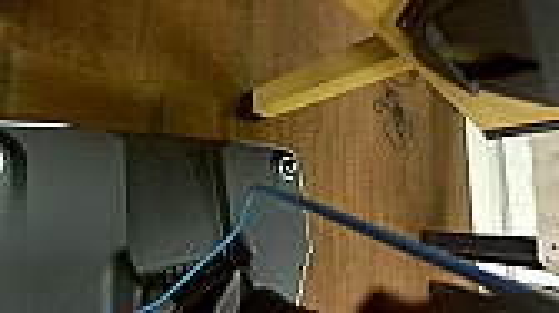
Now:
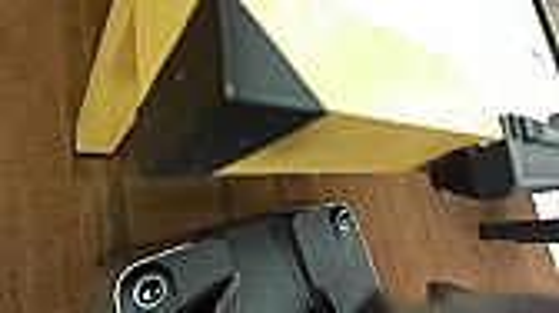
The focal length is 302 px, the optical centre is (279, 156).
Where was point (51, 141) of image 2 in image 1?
out of view
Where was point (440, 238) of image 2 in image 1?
hidden
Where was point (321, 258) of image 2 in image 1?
[248, 199]
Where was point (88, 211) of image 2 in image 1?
out of view
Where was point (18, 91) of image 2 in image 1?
out of view
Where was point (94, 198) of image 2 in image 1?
out of view
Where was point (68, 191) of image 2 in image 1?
out of view
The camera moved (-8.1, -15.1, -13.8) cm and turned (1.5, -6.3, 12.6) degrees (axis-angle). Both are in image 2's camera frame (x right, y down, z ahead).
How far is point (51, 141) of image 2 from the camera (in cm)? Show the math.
Match in image 1: out of view, so can't triangulate
Depth ~ 75.4 cm
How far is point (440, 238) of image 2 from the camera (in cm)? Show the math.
Match in image 1: hidden, so can't triangulate
Depth ~ 169.3 cm
